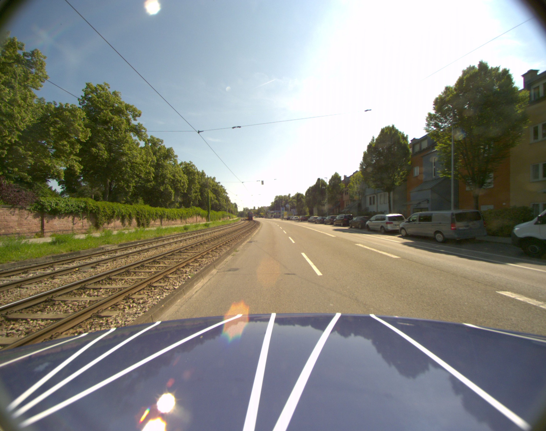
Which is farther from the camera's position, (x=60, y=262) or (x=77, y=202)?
(x=77, y=202)

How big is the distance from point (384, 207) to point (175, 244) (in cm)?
3012

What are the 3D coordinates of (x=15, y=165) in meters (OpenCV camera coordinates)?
(-16.45, -3.29, 12.20)

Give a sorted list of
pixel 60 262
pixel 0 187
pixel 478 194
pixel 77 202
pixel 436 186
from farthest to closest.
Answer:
pixel 436 186 > pixel 77 202 > pixel 478 194 > pixel 0 187 > pixel 60 262

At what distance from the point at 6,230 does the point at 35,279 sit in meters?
10.4

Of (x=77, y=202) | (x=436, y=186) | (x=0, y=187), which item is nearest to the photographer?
(x=0, y=187)

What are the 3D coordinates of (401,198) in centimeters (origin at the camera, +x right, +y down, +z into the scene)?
(1817, -266, 2736)

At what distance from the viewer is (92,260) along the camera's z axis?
25.4 feet

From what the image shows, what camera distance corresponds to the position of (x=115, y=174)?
22.1 metres

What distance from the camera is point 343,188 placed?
4194cm

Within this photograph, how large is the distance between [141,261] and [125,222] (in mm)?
17433

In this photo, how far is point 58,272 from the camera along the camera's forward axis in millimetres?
6275

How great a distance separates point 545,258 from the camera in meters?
7.00

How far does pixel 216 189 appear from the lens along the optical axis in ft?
226

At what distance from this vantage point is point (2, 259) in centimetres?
653

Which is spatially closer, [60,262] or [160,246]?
[60,262]

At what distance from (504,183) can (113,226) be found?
114ft

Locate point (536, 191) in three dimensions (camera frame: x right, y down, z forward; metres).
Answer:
(18.03, -1.77, 13.19)

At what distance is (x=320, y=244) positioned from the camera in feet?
35.0

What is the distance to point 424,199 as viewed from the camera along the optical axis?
19790mm

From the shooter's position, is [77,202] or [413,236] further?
[77,202]

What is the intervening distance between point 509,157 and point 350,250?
1376 cm

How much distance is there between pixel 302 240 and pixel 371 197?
2766 centimetres
